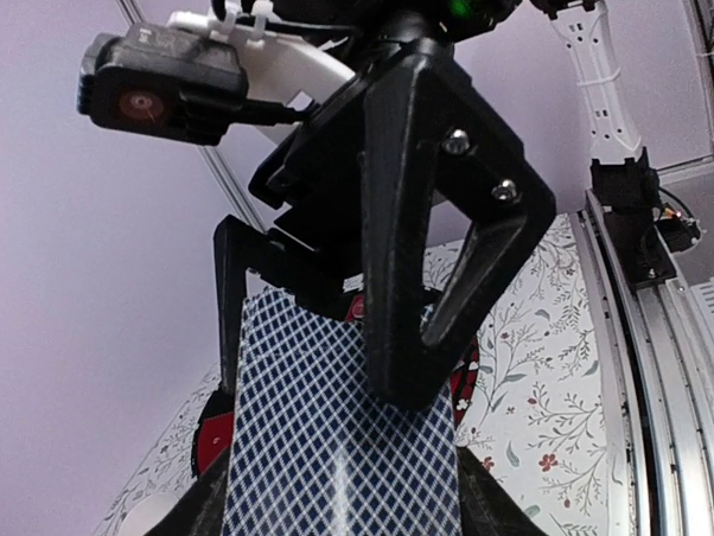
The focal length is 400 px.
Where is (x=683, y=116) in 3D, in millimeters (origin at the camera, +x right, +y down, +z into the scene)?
(605, -275, 541)

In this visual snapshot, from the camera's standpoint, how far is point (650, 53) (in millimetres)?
510

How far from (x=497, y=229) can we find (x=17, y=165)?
74.1cm

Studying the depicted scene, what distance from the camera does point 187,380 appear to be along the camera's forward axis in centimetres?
73.5

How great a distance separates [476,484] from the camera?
0.07 meters

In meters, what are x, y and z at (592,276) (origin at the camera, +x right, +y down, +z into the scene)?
(0.335, 0.014, 0.510)

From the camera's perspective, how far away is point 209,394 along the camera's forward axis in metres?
0.70

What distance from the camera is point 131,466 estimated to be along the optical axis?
1.900 feet

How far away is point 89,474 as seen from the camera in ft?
1.66

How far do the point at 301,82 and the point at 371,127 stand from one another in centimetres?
5.3

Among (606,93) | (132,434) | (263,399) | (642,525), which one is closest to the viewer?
(263,399)

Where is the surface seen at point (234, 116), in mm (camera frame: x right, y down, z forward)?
(-41, -50, 124)

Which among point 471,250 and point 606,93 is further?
point 606,93

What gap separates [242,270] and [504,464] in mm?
323

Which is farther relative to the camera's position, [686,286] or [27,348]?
[27,348]

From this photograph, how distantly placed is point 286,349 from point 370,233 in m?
0.04

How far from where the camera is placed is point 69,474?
47.6 centimetres

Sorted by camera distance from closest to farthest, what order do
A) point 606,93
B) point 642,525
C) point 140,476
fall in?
point 642,525
point 606,93
point 140,476

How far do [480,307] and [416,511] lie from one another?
0.168 feet

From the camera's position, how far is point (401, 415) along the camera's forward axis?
0.313 feet

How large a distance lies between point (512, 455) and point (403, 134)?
367 millimetres

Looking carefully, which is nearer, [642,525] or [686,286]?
[642,525]

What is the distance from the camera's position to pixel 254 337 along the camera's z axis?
105 mm
